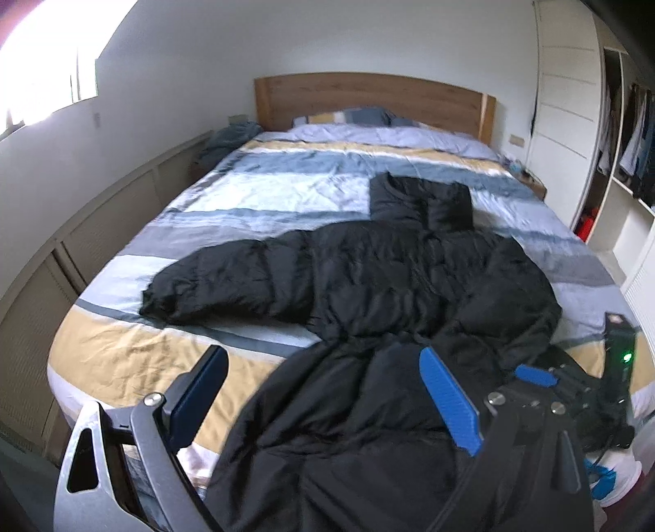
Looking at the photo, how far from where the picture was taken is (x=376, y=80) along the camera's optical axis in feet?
4.488

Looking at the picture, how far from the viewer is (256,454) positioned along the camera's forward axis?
0.727 feet

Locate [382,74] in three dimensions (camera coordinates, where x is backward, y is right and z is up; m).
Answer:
(-1.332, 0.405, 1.437)

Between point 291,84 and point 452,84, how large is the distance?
1.212 metres

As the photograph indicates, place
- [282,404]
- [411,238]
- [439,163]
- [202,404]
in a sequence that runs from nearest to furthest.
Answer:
[202,404], [282,404], [411,238], [439,163]

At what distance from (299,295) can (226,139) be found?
5.461ft

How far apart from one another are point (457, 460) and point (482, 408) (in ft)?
0.680

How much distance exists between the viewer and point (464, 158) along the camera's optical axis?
126.4 centimetres

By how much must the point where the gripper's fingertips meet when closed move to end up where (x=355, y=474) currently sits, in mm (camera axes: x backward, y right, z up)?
(-54, 29, -155)

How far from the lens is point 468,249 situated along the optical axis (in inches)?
19.12

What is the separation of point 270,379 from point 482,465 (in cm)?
28.3

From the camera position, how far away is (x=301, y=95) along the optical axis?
58.73 inches

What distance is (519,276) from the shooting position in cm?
33.8

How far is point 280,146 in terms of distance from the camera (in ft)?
4.258

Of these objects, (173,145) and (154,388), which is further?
(173,145)

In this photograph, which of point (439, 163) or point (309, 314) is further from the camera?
point (439, 163)

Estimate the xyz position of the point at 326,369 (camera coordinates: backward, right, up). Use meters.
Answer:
(-0.301, 0.002, -0.116)

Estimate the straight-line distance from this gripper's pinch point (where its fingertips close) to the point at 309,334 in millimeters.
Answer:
271

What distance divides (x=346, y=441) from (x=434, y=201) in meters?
0.565

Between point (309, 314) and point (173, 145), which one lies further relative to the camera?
point (173, 145)

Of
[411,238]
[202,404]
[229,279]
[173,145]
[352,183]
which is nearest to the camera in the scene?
[202,404]

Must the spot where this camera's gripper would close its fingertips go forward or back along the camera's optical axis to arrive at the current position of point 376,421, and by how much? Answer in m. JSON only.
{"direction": "forward", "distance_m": 0.106}

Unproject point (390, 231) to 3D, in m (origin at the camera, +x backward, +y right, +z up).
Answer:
(-0.521, 0.140, 0.096)

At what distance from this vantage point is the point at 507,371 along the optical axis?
0.255 m

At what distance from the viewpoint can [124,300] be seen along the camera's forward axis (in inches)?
17.00

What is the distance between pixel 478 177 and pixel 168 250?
4.316ft

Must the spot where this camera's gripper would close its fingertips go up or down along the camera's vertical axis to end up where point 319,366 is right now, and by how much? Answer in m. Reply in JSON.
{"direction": "down", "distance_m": 0.079}
